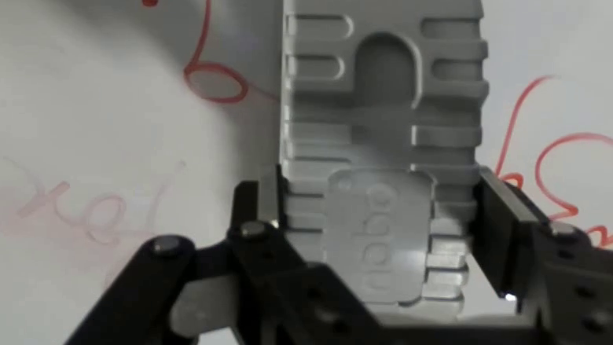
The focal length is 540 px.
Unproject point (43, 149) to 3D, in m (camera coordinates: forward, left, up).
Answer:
(0.199, 0.100, 0.009)

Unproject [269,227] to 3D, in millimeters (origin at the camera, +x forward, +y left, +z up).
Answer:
(126, 9, -13)

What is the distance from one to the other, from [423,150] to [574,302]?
6.2cm

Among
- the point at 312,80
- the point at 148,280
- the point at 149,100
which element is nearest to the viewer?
the point at 148,280

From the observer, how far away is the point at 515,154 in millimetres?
230

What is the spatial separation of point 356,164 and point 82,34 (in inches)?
4.35

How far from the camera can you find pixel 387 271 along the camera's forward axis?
0.520 feet

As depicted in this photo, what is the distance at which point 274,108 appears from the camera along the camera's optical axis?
0.679 ft

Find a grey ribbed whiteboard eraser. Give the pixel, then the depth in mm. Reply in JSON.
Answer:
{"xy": [315, 115], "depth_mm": 148}

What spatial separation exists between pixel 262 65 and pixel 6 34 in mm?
92

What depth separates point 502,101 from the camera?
0.721 feet

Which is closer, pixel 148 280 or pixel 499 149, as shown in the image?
pixel 148 280

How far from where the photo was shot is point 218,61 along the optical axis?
0.197m

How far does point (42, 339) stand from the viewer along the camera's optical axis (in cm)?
23.4

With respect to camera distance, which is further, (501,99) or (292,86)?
(501,99)

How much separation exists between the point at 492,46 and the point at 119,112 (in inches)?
5.72

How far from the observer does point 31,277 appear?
220 millimetres

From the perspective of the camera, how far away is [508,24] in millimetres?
207
